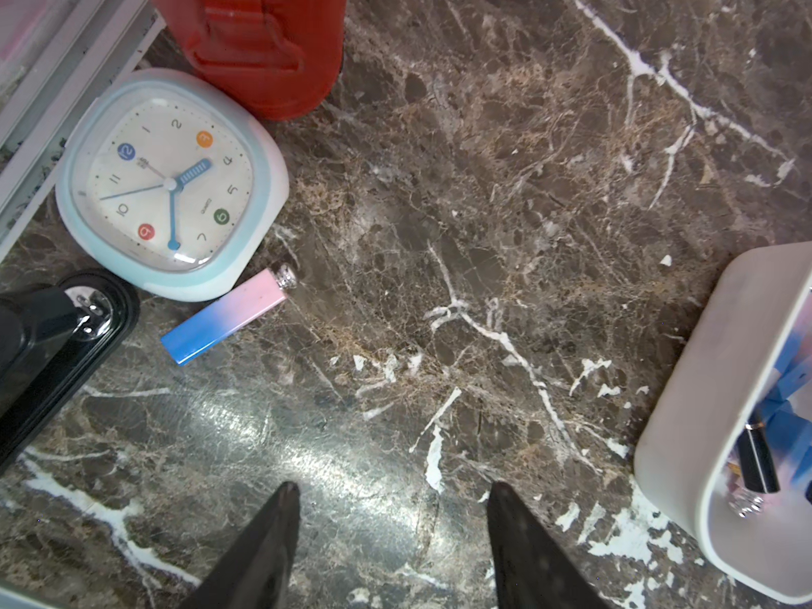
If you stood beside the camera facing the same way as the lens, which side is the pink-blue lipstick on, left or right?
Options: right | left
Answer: left
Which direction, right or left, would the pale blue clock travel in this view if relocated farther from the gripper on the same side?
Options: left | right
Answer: left
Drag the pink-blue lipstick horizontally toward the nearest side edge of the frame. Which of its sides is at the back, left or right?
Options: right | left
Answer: right
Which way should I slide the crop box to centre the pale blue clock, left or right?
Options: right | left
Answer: left
